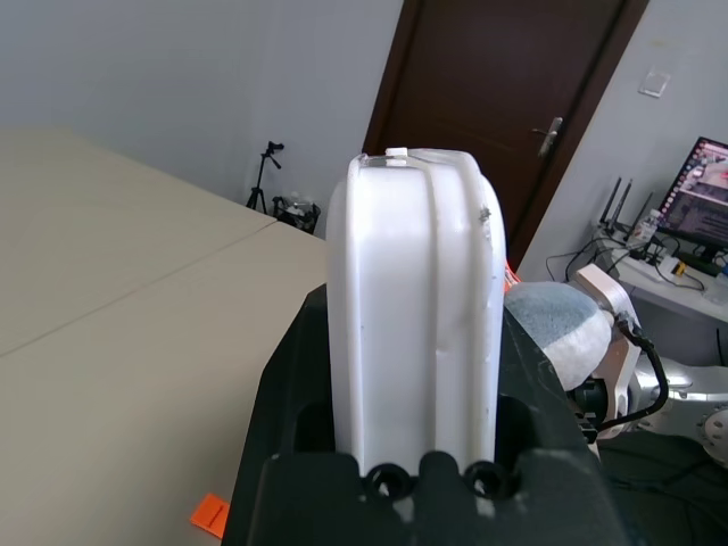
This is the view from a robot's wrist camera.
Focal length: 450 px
Prompt: Find the distance between the point at <174, 515> and the camera.
A: 0.4 ft
B: 1.0 ft
C: 0.3 ft
D: 0.7 ft
Response: B

Prompt: Which is the more faraway one, the point at <522, 104> or the point at <691, 290>?
A: the point at <691, 290>
B: the point at <522, 104>
Response: B

Prompt: What's the range from the camera to the point at <460, 77>?
A: 6.7 ft
B: 12.0 ft
Response: A

